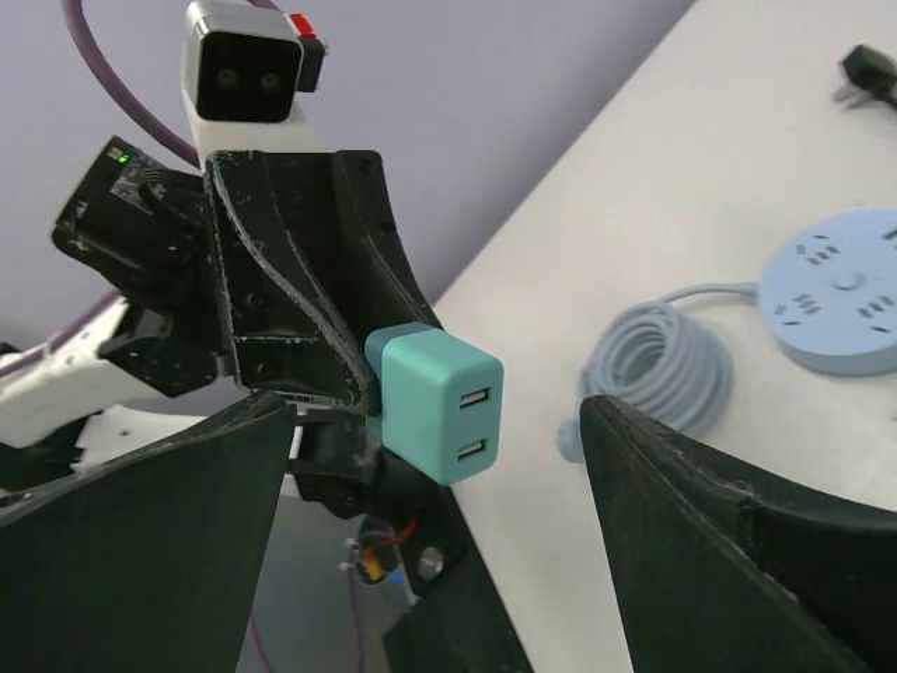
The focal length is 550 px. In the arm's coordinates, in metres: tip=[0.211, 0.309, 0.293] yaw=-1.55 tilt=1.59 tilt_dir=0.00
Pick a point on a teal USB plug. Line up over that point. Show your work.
Teal USB plug: at (440, 384)
Spot straight below the gripper: (806, 614)
Offset right in the picture ≈ -0.001 m
Offset up in the picture ≈ 0.007 m
Picture right, in the arm's axes = (cos(yaw), sin(yaw)) = (cos(-1.55), sin(-1.55)) = (0.021, -1.000)
Picture up, in the arm's axes = (-sin(yaw), cos(yaw)) = (1.000, 0.021)
Move = offset right * picture right + offset up * picture up = -0.001 * (0.021, -1.000) + 0.007 * (1.000, 0.021) = (0.007, 0.001) m
New position = tip + move = (0.211, 0.309) + (0.007, 0.001) = (0.218, 0.310) m
Distance to move = sqrt(0.007^2 + 0.001^2) = 0.007 m
Lined up before the move (within 0.02 m)? 0.007 < 0.02, so yes
